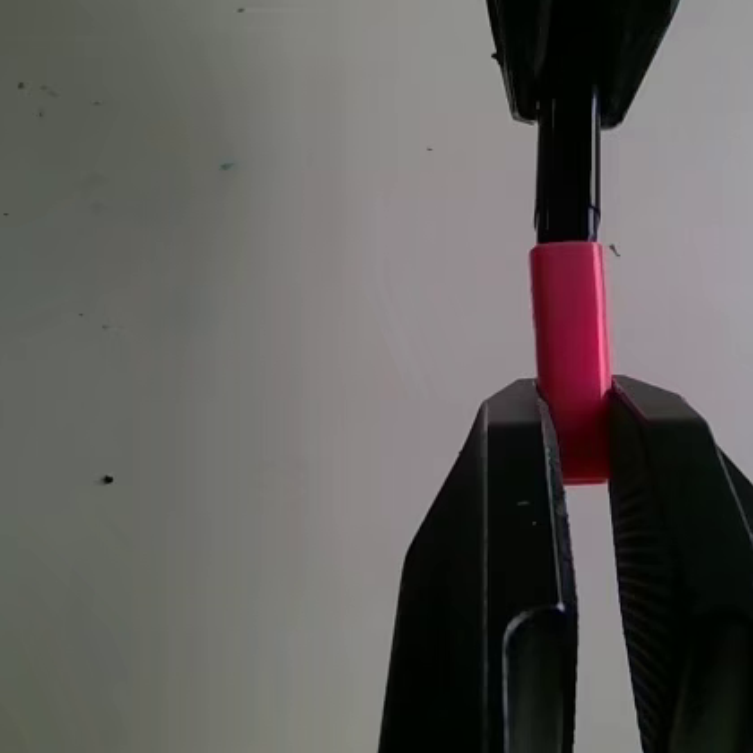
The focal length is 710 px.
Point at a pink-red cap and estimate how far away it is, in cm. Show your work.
Pixel: (571, 350)
Endpoints: (566, 243), (582, 483)
Apparent size = √((582 - 566)² + (483 - 243)²) = 241 px
True size ≈ 3.3 cm
Depth = focal length · true size / apparent size = 710 · 3.3 / 241 = 9.7 cm
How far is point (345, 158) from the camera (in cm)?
18.1
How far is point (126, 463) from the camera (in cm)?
13.7
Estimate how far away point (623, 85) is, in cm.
9.8
